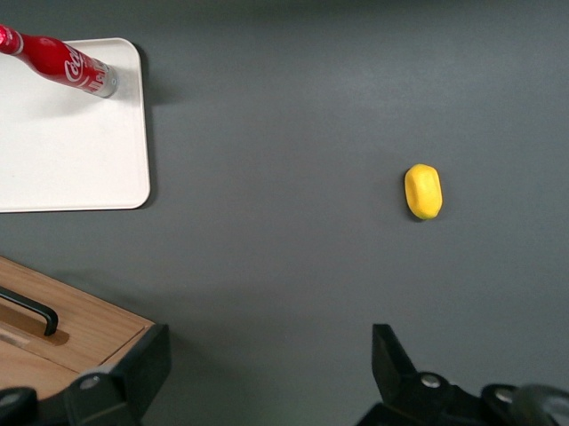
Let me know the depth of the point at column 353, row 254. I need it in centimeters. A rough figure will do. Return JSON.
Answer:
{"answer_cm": 55}
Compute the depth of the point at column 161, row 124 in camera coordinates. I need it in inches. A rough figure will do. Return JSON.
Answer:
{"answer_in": 21}
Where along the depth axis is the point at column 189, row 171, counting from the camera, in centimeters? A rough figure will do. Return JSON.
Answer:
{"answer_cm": 55}
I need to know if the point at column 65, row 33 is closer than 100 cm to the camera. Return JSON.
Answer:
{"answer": true}
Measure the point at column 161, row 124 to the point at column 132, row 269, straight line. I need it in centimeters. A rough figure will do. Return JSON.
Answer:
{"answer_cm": 25}
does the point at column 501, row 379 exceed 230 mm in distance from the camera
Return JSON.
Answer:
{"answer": true}
